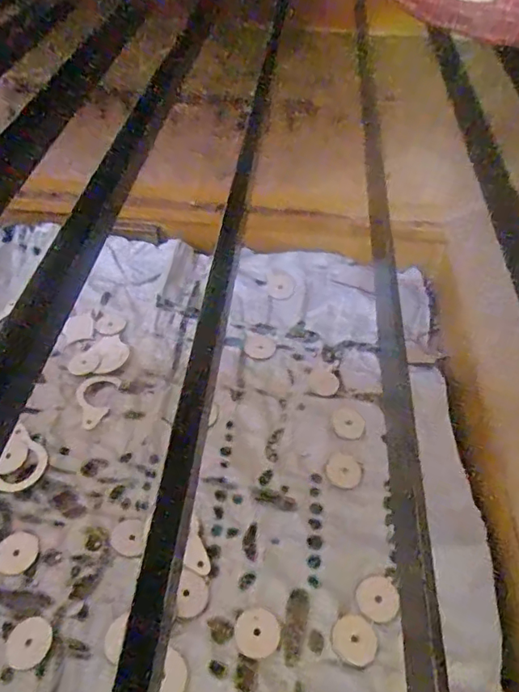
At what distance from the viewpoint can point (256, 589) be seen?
1.249 ft

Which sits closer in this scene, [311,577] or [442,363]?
[311,577]

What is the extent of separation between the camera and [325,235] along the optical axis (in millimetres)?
591

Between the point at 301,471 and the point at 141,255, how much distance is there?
1.050 ft

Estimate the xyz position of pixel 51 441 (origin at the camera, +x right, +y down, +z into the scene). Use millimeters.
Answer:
(-185, 85, 455)

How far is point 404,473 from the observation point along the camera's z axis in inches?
17.60

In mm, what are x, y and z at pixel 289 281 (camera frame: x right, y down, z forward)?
(36, -76, 602)

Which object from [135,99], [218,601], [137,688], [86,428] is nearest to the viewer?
[137,688]

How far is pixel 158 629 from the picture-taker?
36.7cm

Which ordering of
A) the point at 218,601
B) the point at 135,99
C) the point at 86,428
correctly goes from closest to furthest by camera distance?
the point at 218,601, the point at 86,428, the point at 135,99

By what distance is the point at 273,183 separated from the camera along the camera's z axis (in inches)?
22.76

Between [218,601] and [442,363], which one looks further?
[442,363]

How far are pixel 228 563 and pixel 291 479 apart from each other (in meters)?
0.09

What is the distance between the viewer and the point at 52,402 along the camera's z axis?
481 millimetres

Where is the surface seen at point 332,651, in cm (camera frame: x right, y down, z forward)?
(5.2, 21.6, 36.2)

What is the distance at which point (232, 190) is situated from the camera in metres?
0.58

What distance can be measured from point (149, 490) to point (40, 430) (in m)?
0.12

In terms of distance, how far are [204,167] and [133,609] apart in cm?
43.5

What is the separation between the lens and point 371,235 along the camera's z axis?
0.58 metres

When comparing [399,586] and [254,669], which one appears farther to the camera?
[399,586]

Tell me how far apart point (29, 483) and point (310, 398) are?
26.2 cm

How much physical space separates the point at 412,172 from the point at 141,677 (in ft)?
1.72

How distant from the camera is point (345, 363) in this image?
0.53 meters
